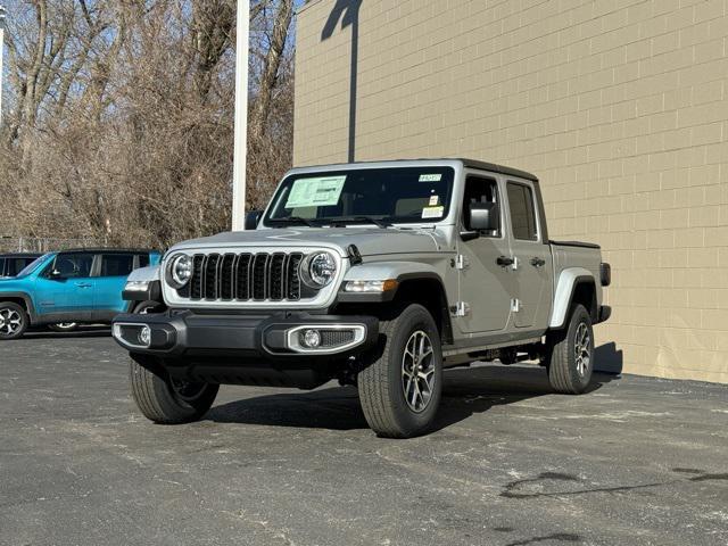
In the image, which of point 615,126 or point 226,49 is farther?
point 226,49

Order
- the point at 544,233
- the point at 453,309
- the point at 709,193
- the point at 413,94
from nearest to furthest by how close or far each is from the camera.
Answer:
1. the point at 453,309
2. the point at 544,233
3. the point at 709,193
4. the point at 413,94

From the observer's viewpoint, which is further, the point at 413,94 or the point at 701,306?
the point at 413,94

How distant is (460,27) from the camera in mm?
16516

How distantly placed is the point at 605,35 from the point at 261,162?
14861 millimetres

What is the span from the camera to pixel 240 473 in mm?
6363

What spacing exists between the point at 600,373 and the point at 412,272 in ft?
22.6

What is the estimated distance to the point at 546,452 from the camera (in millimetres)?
7164

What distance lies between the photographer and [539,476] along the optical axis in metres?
6.35

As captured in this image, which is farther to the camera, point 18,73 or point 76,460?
point 18,73

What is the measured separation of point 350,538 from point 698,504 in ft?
6.48

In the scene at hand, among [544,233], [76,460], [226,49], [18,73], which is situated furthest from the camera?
[18,73]

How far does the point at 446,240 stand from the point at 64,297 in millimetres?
13063

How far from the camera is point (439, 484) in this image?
609 centimetres

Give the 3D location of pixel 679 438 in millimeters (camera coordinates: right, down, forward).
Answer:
(2318, 1215, 7922)

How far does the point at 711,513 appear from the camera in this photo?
5.47 meters

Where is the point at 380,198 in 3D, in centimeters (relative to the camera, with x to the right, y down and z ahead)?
(13, -60, 865)

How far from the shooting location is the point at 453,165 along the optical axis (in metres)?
8.77

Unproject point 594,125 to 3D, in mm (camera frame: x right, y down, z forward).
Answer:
(2981, -1906, 13961)

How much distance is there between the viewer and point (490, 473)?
6.41m

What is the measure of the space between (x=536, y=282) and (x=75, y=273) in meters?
12.2

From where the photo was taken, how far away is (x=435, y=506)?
5.53 metres

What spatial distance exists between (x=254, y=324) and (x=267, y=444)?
90 cm
